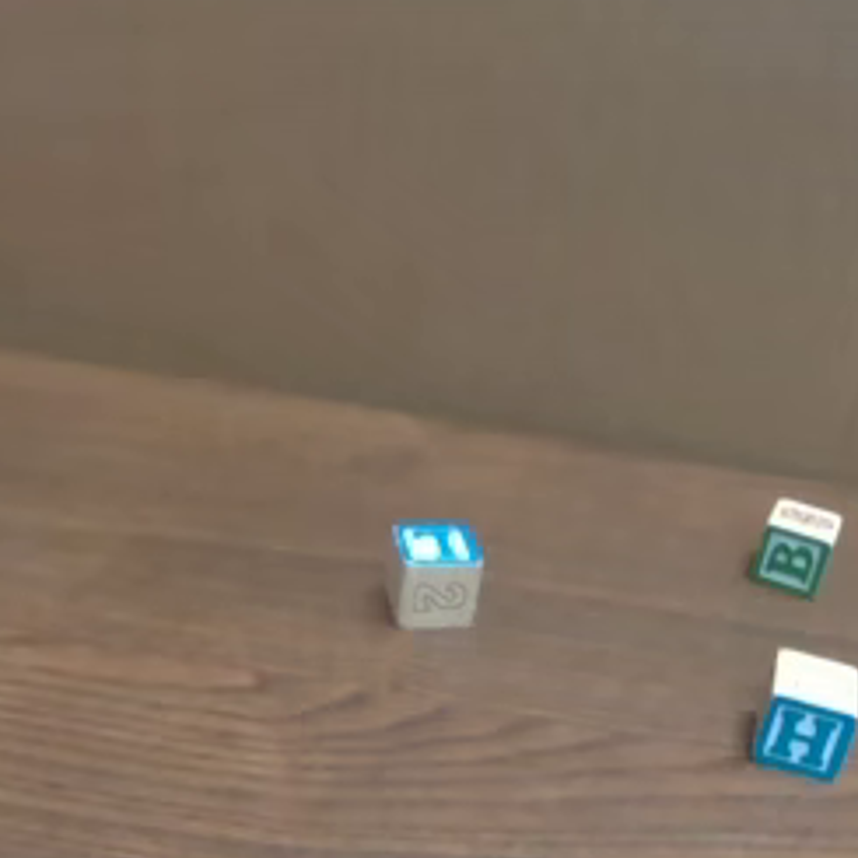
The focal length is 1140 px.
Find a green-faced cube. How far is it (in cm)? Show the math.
Position in the image: (803, 527)
Edge pixels: (782, 590), (810, 507)
Size in the image = √((810 - 782)² + (590 - 507)²) = 88 px
Physical size ≈ 3.9 cm
Distance from the camera = focal length × physical size / size in the image = 1140 × 3.9 / 88 = 50.5 cm
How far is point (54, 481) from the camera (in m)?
0.506
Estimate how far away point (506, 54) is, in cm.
55.1
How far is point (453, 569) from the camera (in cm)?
43.5
